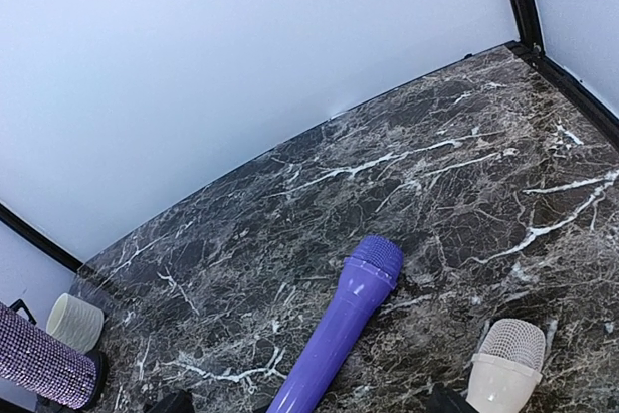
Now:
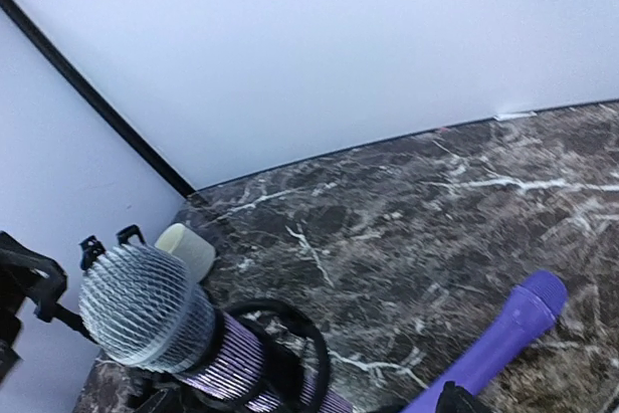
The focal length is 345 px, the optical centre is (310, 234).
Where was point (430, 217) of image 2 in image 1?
[273, 226]
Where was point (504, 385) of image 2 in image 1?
[366, 357]
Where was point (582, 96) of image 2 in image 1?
[405, 77]
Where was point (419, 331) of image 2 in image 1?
[276, 330]
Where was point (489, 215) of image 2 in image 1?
[324, 207]
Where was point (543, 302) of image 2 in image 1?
[371, 265]
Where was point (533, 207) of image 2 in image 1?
[363, 186]
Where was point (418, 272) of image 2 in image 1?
[267, 278]
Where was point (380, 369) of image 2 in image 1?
[250, 376]
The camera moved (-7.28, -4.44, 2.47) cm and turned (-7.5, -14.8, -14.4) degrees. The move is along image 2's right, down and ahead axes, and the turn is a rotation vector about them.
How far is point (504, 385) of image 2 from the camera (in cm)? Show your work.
In image 1: (366, 357)
Lens distortion: too large to triangulate
Depth by eye ≈ 24.4 cm
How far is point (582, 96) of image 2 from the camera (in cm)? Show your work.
In image 1: (405, 77)
Lens distortion: too large to triangulate
Depth by eye ≈ 37.4 cm
